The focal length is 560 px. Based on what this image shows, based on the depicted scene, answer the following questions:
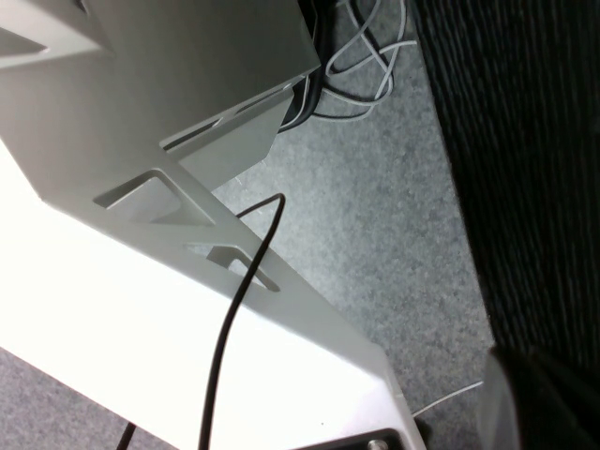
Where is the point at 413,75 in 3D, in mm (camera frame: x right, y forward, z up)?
(185, 868, 238)

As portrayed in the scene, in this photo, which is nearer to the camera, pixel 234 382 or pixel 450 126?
pixel 450 126

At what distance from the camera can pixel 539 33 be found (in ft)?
0.651

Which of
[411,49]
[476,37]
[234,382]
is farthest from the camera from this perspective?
[411,49]

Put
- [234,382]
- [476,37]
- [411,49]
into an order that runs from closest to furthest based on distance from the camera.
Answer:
[476,37]
[234,382]
[411,49]

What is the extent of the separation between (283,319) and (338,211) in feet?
2.432

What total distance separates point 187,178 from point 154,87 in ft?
0.272

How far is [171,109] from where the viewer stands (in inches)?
16.99

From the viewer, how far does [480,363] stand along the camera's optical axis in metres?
1.088

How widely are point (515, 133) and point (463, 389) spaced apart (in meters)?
1.002

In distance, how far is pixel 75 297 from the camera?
297 mm

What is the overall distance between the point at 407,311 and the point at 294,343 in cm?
83.5

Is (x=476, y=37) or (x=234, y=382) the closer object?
(x=476, y=37)

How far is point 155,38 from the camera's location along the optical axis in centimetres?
41.8

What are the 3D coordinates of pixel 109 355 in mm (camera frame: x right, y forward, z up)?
(-97, 302, -66)

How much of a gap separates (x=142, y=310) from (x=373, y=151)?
0.708 meters

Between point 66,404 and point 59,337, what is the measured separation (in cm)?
127.4

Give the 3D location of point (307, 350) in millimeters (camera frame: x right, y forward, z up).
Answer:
(7, 265, -56)

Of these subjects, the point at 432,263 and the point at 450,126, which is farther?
the point at 432,263

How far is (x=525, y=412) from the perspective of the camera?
0.088 meters

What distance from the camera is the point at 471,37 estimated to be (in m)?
0.193

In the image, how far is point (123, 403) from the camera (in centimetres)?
30.9

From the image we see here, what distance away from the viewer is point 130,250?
280mm
